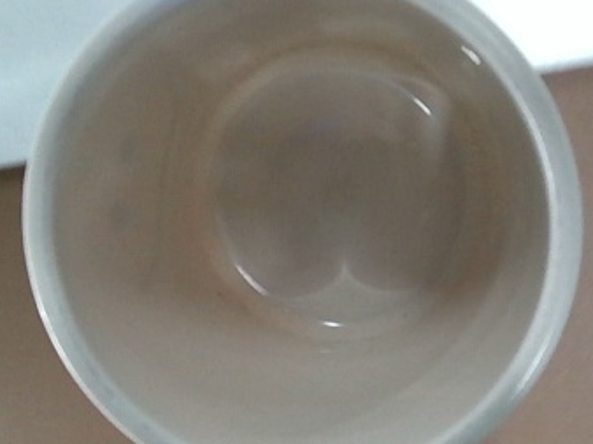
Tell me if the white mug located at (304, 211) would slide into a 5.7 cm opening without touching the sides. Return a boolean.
false
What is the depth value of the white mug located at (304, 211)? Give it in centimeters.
20 cm
